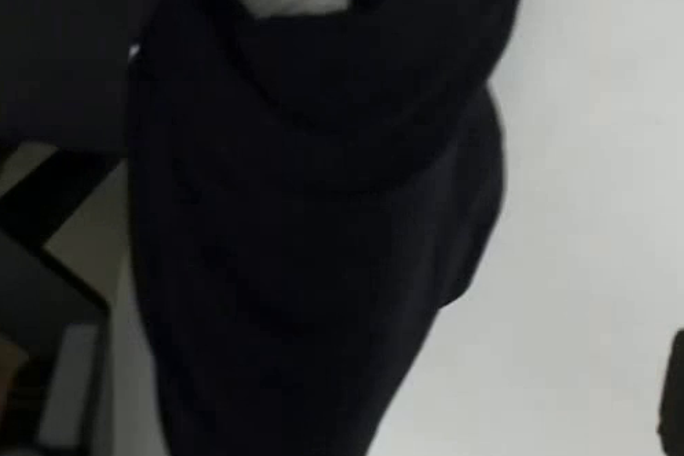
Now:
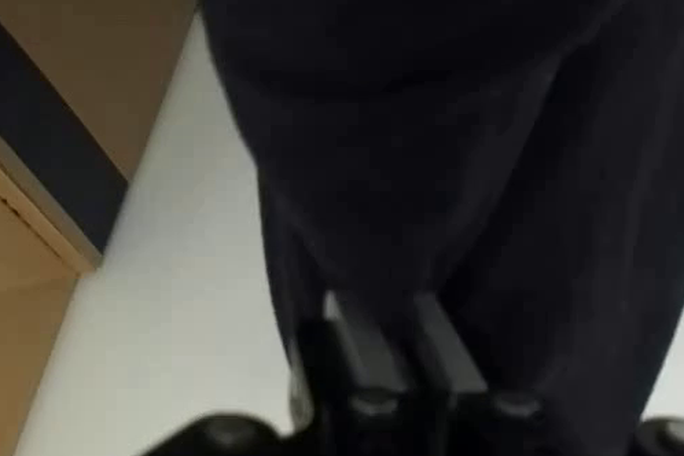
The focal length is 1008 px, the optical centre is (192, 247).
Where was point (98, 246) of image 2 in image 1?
out of view
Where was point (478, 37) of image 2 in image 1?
moved
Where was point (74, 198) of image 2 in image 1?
out of view
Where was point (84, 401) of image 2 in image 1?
out of view
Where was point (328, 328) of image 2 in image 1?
on the gripper
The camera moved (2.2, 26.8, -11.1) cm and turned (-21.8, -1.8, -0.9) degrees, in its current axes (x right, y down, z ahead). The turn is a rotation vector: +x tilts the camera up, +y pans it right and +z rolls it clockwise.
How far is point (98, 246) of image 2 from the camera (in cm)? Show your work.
In image 1: out of view, so can't triangulate
Estimated depth ~ 159.1 cm
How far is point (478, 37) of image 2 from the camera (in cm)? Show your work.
In image 1: it moved, so can't triangulate
Estimated depth ~ 13.9 cm
